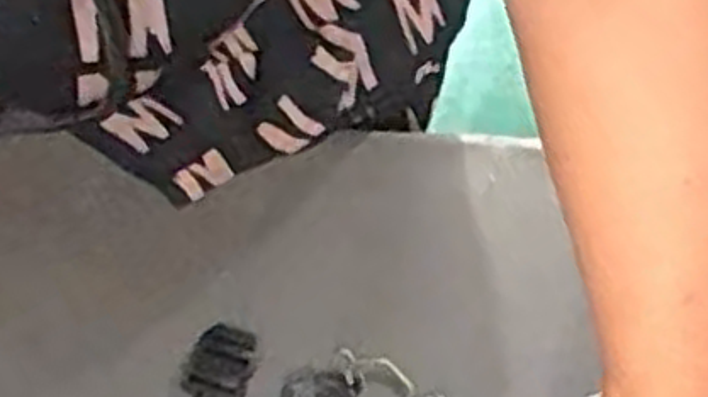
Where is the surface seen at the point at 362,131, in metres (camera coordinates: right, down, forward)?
(0.005, -0.035, 0.601)

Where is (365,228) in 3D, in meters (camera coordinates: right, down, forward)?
(0.006, 0.015, 0.571)

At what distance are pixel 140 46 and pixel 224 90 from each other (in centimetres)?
16.8

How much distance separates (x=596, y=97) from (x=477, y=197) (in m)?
0.20

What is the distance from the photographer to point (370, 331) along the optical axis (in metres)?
0.54

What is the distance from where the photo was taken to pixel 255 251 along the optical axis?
1.844ft

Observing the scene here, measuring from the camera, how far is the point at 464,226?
22.41 inches

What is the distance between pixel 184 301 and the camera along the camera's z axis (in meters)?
0.55

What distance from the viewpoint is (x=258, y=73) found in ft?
1.62

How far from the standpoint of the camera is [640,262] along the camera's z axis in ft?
1.31

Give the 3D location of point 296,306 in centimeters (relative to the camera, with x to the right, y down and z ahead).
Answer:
(-2.7, 5.1, 54.7)

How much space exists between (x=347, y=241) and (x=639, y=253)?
0.652 feet

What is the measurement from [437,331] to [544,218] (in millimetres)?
82

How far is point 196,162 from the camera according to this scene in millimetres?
537

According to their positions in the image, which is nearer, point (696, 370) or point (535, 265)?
point (696, 370)

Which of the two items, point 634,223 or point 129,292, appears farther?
point 129,292

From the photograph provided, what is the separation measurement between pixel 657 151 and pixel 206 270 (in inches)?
9.80

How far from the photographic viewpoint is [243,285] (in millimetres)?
552

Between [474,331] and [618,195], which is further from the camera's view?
[474,331]

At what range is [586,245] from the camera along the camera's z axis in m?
0.41

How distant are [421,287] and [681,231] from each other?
0.599 feet
